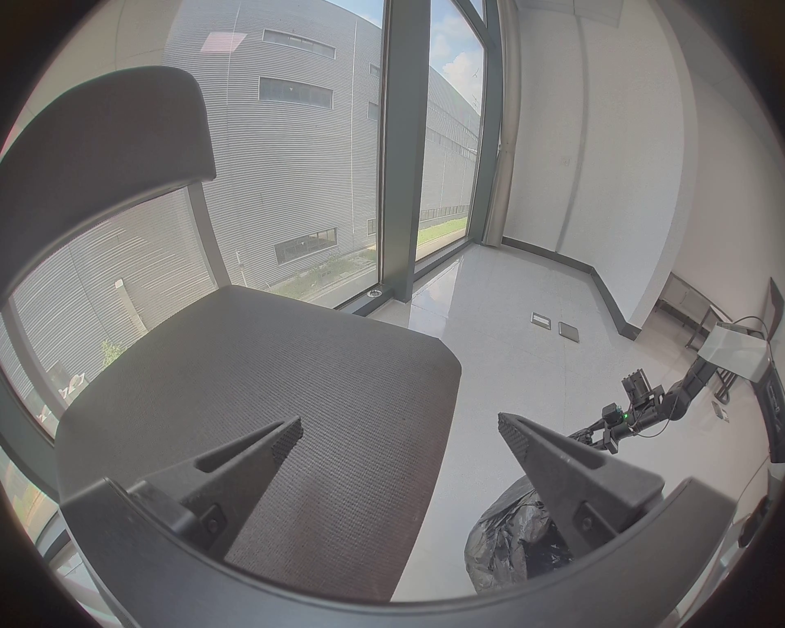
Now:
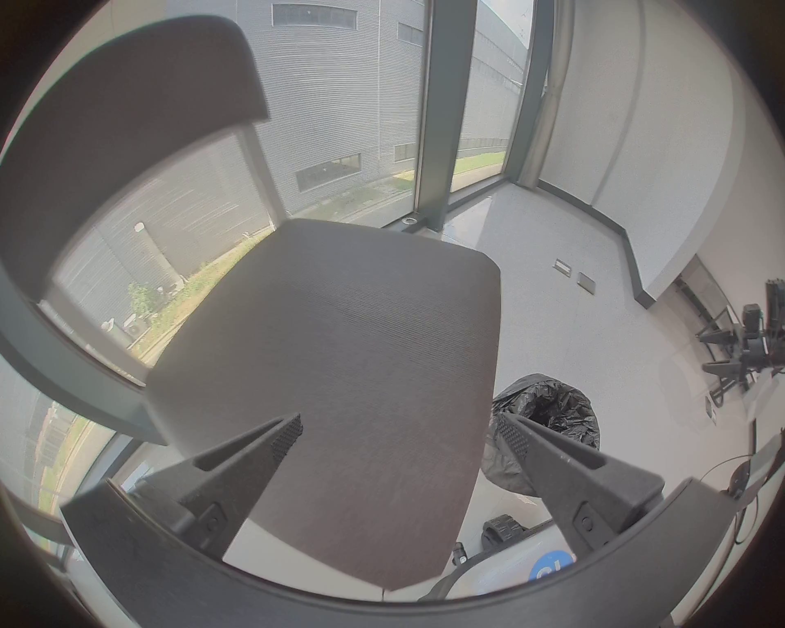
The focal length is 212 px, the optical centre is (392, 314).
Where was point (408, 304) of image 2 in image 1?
[313, 467]
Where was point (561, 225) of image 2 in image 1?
[531, 277]
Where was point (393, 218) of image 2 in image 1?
[358, 291]
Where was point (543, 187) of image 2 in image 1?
[508, 243]
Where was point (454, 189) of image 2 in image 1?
[420, 257]
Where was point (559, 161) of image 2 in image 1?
[519, 215]
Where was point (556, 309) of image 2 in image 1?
[544, 369]
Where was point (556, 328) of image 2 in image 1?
[548, 391]
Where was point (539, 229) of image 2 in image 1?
[511, 285]
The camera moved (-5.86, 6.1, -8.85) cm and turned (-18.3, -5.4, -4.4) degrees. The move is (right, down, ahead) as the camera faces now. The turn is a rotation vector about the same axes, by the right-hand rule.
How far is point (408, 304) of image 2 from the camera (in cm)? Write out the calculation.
Same point in image 1: (313, 467)
Lens distortion: too large to triangulate
Depth by eye: about 22.1 cm
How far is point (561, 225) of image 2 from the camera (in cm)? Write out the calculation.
Same point in image 1: (531, 277)
Lens distortion: too large to triangulate
Depth by eye: about 127.8 cm
